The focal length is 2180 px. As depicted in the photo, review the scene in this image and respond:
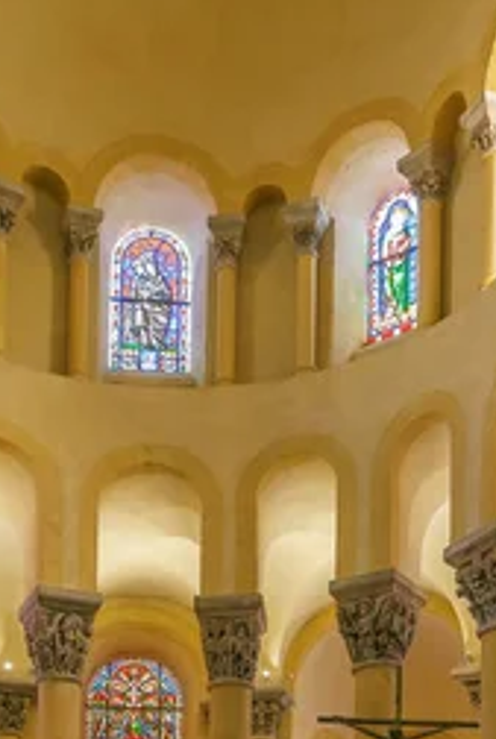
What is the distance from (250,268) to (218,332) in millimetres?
1070

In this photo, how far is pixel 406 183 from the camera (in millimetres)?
27270

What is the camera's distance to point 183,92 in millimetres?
27995

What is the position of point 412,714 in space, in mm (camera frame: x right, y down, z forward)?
(2521, 5284, 33291)

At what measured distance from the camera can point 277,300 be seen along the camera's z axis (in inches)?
1103

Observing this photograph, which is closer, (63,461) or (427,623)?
(63,461)

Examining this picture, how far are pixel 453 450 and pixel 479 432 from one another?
2.03 feet

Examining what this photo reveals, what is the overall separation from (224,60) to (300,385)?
14.1ft

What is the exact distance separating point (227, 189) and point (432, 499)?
4.84 metres

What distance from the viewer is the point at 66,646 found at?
2618cm

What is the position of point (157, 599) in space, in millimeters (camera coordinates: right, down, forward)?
(-1375, 3483, 32843)

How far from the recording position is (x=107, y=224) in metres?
28.7

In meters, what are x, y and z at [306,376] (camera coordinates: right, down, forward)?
(0.72, 0.09, 26.99)

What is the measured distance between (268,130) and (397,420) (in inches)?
186

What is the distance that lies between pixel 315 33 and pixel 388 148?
1685mm

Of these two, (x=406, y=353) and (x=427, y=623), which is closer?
(x=406, y=353)

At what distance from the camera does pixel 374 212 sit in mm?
27887

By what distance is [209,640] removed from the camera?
26614 millimetres

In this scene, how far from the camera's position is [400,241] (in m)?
27.2

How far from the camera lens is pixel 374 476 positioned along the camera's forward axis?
25781mm

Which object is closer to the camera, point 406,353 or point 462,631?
point 406,353
